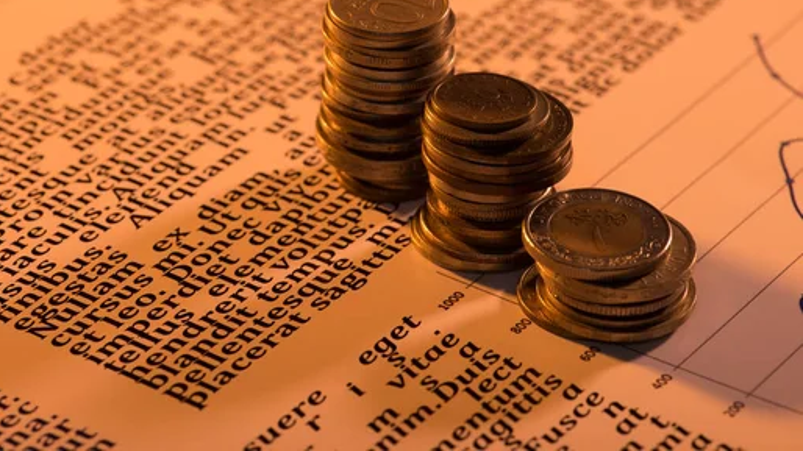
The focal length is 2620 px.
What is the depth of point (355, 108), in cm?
40.9
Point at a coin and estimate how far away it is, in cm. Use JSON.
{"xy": [591, 330], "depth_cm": 38.5}
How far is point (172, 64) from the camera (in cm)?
46.2
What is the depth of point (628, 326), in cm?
38.5
